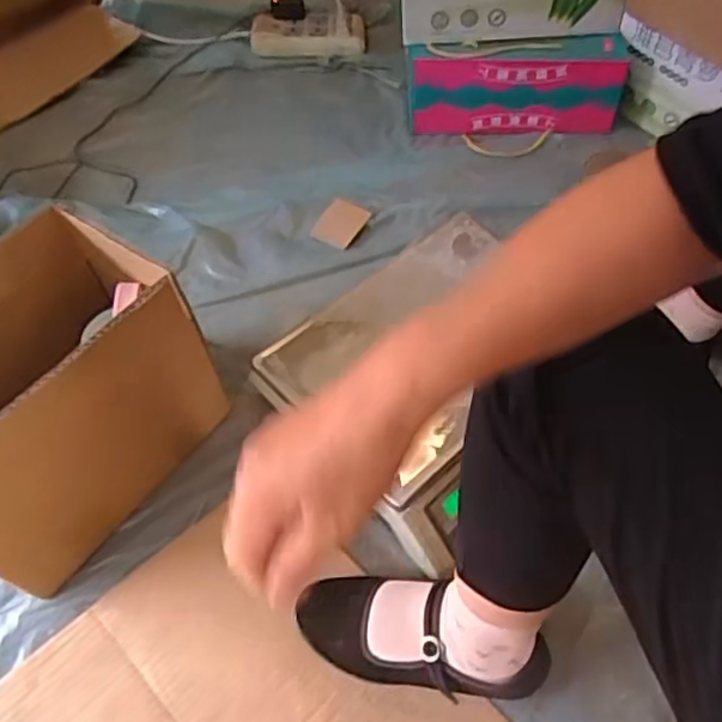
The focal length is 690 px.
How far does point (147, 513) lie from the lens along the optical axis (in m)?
0.80

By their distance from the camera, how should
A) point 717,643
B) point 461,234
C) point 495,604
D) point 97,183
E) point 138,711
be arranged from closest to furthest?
point 717,643 < point 495,604 < point 138,711 < point 461,234 < point 97,183

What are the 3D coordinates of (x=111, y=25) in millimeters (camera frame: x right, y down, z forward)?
(-426, -604, 1291)

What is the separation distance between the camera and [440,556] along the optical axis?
2.318 feet

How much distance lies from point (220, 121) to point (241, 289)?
356 millimetres

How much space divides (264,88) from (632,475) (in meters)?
1.03

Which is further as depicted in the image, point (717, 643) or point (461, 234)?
point (461, 234)

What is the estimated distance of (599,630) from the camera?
689 mm

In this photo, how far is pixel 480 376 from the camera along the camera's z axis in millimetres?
322

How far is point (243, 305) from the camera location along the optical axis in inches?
37.06

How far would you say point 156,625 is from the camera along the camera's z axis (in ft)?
2.43

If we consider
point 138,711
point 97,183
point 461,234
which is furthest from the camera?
point 97,183

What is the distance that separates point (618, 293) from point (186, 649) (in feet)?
1.91

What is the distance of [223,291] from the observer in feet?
3.16

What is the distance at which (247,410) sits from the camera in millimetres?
865

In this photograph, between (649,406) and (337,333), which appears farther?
(337,333)

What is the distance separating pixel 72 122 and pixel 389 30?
21.65 inches

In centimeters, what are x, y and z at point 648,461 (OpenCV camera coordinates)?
(15.7, 5.3, 35.8)

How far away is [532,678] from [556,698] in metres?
0.05

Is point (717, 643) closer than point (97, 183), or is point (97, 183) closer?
point (717, 643)

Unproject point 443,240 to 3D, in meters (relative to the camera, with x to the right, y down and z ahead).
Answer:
(0.111, -0.155, 0.859)

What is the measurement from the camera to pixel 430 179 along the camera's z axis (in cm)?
103.9

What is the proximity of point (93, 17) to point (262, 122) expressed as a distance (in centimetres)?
44.8
